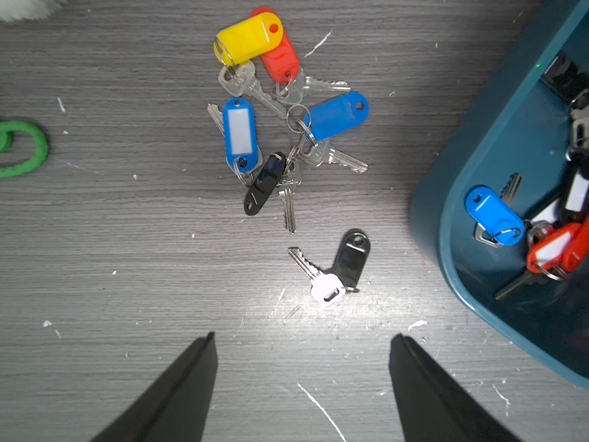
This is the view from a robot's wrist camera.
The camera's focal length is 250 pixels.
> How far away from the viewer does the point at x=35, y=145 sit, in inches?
7.1 in
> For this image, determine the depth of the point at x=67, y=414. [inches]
8.5 in
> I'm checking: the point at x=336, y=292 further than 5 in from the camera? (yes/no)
yes
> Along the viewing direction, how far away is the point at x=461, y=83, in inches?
6.8 in
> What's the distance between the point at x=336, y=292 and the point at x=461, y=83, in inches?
6.7 in
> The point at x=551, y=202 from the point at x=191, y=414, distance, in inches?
10.1 in
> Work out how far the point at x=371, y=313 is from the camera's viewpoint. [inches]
7.9 in
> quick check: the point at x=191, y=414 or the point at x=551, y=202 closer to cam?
the point at x=191, y=414
